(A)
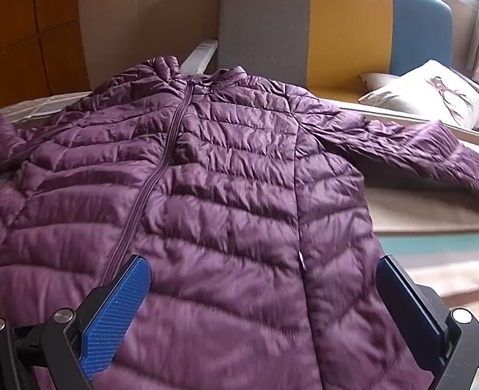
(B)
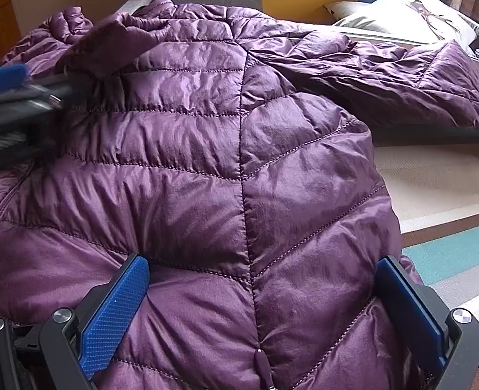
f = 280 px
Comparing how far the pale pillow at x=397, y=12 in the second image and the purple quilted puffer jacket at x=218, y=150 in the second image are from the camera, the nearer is the purple quilted puffer jacket.
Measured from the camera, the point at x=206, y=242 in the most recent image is 0.10 m away.
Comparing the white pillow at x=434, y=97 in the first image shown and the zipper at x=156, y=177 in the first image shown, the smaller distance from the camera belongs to the zipper.
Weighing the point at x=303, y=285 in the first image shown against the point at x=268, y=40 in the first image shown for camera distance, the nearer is the point at x=303, y=285 in the first image shown.
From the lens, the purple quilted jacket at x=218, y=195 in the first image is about 0.24 m away.
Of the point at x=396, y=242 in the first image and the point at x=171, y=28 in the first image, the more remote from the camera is the point at x=171, y=28 in the first image.
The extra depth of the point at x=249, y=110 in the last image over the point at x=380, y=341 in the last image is 0.05 m.
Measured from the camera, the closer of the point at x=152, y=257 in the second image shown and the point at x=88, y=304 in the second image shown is the point at x=88, y=304 in the second image shown.
